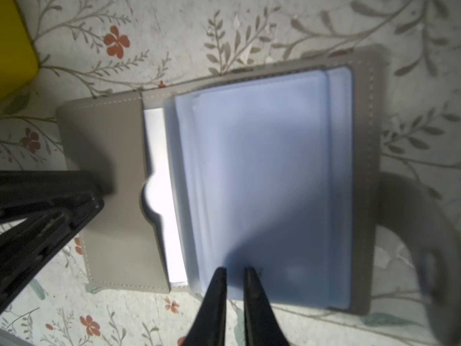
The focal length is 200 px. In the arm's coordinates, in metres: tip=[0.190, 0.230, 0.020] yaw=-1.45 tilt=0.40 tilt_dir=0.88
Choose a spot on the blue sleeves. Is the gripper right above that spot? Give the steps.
Blue sleeves: pixel (262, 176)
Going straight down, the gripper lands at: (236, 272)
Offset right in the picture ≈ 0.012 m
Offset up in the picture ≈ 0.047 m
Picture right, in the arm's axes = (cos(yaw), sin(yaw)) = (cos(-1.45), sin(-1.45)) = (0.121, -0.993)
Picture up, in the arm's axes = (-sin(yaw), cos(yaw)) = (0.993, 0.121)
Move = offset right × picture right + offset up × picture up = 0.012 × (0.121, -0.993) + 0.047 × (0.993, 0.121) = (0.048, -0.006) m
Goal = tip + move = (0.190, 0.230) + (0.048, -0.006) = (0.238, 0.224) m
Distance to move = √(0.048² + (-0.006)²) = 0.048 m
Lined up (within 0.02 m)? 0.048 ≥ 0.02, so no
